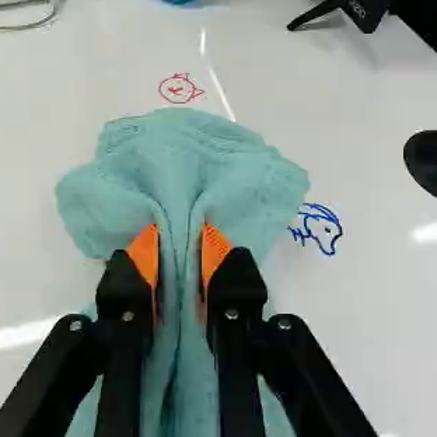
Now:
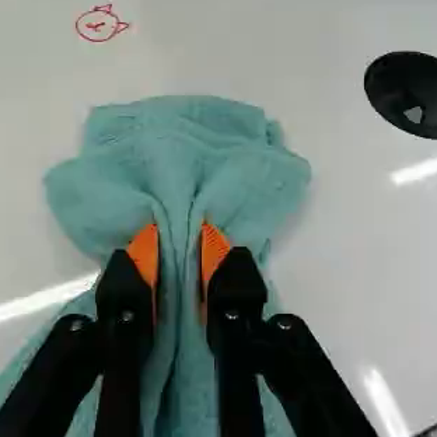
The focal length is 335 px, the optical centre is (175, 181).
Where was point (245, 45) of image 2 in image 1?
[301, 115]
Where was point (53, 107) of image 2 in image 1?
hidden
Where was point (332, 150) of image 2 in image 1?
[376, 210]
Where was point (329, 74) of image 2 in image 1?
[373, 145]
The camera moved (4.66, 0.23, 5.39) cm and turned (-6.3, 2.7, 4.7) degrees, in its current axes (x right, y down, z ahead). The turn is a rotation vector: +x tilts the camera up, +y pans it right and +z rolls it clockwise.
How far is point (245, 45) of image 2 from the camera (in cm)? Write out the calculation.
In image 1: (301, 115)
Lens distortion: small
With the camera's turn undone = (301, 115) rotated by (6.3, -2.7, -4.7) degrees = (279, 67)
Disparity in x = 279 - 245 = 34 px
Pixels from centre = 279 - 175 = 104 px
Depth = (focal length × move right - pixels from centre × move ahead) / disparity = (335 × 4.66 - 104 × 5.39) / 34 = (1561.1 - 560.56) / 34 = 1000.54 / 34 = 29.4 cm
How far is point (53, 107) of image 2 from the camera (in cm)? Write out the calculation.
In image 1: hidden, so can't triangulate
Depth by eye ≈ 26.6 cm
